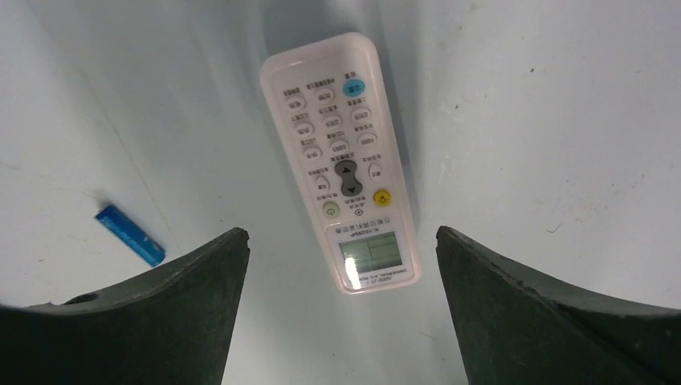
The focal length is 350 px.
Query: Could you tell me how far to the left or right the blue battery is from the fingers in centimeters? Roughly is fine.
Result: Roughly 13 centimeters to the left for the blue battery.
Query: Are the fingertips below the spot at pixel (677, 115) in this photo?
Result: Yes.
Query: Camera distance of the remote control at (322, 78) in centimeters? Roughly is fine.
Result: Looks like 14 centimeters.
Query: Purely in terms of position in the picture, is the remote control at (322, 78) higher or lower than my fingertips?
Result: In the picture, the remote control at (322, 78) appears higher than the fingertips.
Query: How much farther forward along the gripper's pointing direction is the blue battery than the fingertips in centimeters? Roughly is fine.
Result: Roughly 3 centimeters.
